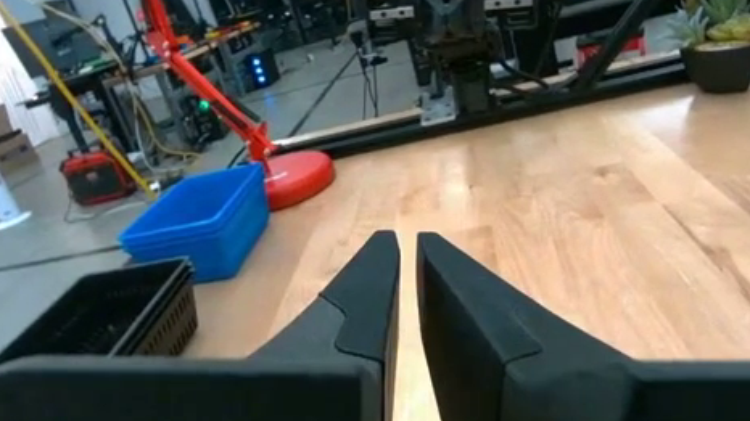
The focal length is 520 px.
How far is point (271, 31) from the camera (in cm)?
506.4
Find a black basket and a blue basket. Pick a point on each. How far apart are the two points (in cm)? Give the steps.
Black basket: pixel (105, 317), depth ~ 46.3 cm
Blue basket: pixel (224, 228), depth ~ 50.7 cm
Gap across the image ~ 12.1 cm
Depth gap = 50.7 - 46.3 = 4.4 cm
Distance = sqrt(gap across the image**2 + depth gap**2) = sqrt(12.1**2 + 4.4**2) = 12.9 cm
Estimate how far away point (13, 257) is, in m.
3.281
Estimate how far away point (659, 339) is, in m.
0.304
